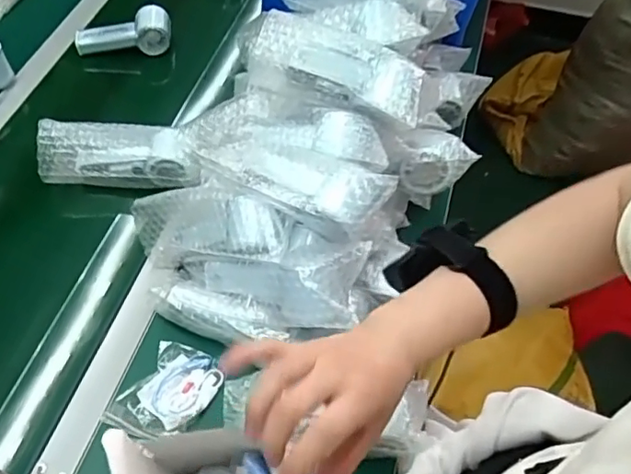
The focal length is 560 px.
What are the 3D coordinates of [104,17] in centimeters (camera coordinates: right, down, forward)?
(-39.4, -40.6, 99.5)

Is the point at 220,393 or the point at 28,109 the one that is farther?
the point at 28,109

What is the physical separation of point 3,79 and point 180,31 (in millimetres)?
422

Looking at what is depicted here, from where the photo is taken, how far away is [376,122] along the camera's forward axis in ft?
2.03

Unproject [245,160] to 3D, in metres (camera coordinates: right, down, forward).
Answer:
(-0.077, -0.080, 0.582)

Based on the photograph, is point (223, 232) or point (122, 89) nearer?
point (223, 232)

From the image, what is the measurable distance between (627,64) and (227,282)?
1329mm

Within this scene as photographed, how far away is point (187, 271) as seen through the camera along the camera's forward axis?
627mm

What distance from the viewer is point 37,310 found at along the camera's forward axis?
3.371ft

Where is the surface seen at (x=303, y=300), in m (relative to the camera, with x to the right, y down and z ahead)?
(-0.015, 0.060, 0.528)

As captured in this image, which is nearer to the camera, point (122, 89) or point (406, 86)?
point (406, 86)

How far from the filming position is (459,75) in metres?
0.81

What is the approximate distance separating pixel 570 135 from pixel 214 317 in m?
1.45

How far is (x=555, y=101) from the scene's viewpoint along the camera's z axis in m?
1.83

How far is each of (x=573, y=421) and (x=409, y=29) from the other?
41.4cm

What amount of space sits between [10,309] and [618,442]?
3.373 feet

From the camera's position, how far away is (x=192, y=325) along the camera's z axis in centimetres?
59.0

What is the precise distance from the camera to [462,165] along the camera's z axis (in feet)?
2.13

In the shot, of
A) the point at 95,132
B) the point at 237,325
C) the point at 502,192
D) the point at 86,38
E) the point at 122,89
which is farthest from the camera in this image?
the point at 502,192

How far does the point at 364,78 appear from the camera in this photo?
1.951 ft

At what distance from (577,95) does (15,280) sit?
1.53 meters

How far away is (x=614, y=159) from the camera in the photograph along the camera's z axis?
1.77 m

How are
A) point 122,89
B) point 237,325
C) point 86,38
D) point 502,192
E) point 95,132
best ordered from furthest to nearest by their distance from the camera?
point 502,192 > point 122,89 > point 86,38 > point 95,132 > point 237,325
